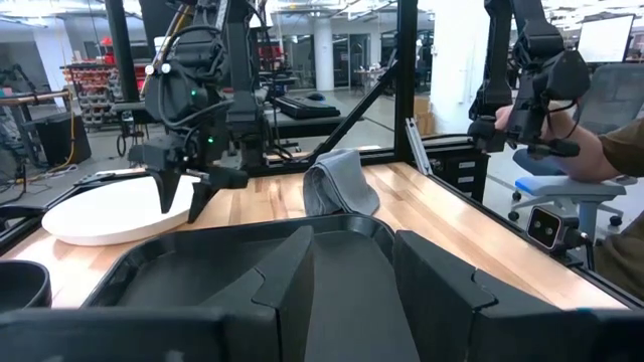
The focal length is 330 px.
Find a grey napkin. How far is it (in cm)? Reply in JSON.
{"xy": [338, 190], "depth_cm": 53.9}
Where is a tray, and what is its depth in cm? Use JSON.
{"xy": [168, 275], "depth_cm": 40.2}
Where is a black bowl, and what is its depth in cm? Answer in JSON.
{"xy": [25, 285], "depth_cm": 30.5}
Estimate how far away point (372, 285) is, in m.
0.373
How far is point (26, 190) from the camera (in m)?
3.069
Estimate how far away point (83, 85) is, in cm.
412.4
